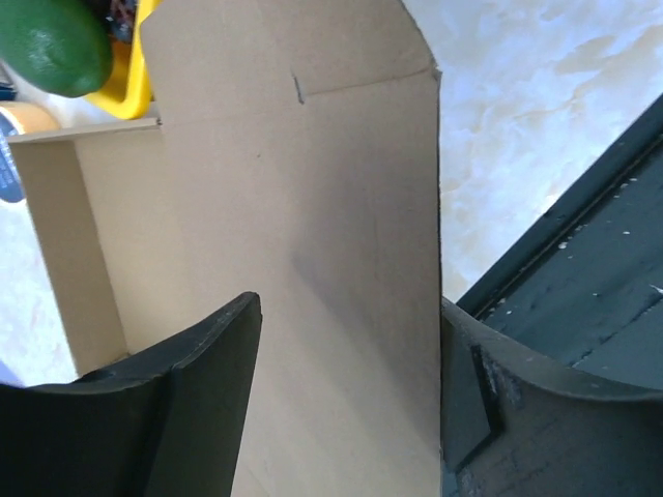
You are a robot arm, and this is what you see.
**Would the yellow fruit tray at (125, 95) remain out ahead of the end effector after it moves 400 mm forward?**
no

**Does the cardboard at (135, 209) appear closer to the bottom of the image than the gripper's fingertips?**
no

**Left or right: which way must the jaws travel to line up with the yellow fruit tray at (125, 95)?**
left

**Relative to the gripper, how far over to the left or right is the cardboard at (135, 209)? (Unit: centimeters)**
left 19.3 cm

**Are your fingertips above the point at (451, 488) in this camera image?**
yes

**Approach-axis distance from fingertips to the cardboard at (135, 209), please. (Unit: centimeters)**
about 19.0 cm

